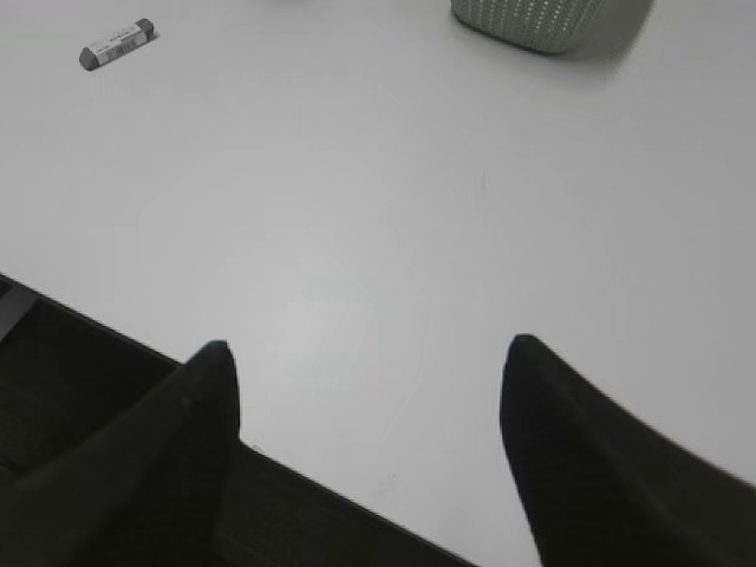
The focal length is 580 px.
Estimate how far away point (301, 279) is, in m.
0.38
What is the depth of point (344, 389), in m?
0.34
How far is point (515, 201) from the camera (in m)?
0.42
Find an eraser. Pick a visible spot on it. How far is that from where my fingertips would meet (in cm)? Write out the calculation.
Where the fingertips would meet: pixel (374, 382), depth ~ 12.1 cm
Eraser: pixel (117, 44), depth ~ 46.8 cm
Ahead = object depth - fingertip depth = 46.8 - 12.1 = 34.7 cm
Right of the fingertips ~ -20.9 cm
Down from the fingertips ~ -19.9 cm
Total distance = sqrt(ahead**2 + right**2 + down**2) = sqrt(34.7**2 + (-20.9)**2 + (-19.9)**2) = 45.1 cm
